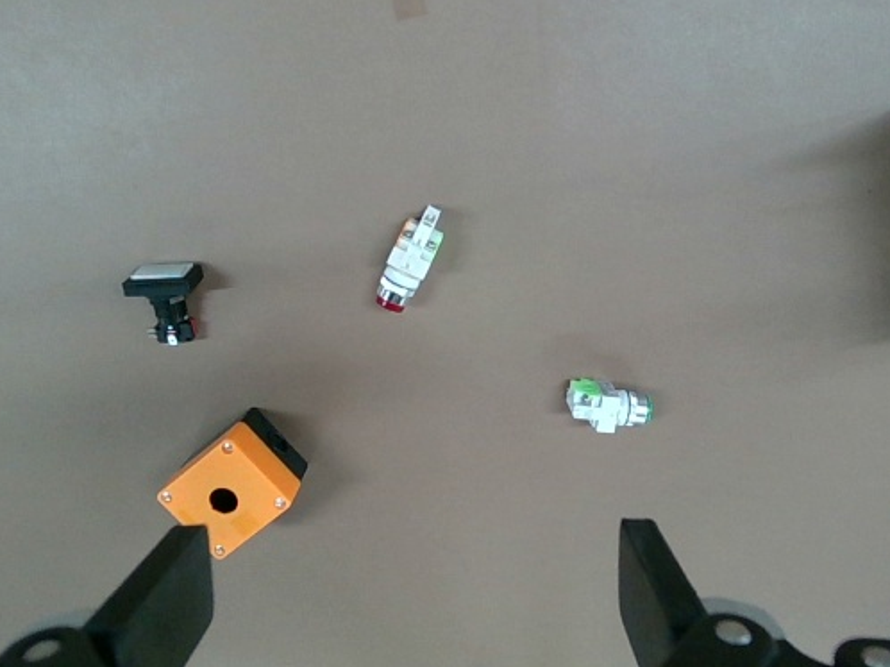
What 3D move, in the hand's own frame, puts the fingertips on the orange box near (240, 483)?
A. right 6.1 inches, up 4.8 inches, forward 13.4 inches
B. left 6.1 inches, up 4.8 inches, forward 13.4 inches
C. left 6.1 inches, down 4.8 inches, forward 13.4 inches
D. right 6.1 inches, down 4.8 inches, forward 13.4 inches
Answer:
C
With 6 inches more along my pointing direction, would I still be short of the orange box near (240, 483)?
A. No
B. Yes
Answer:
B
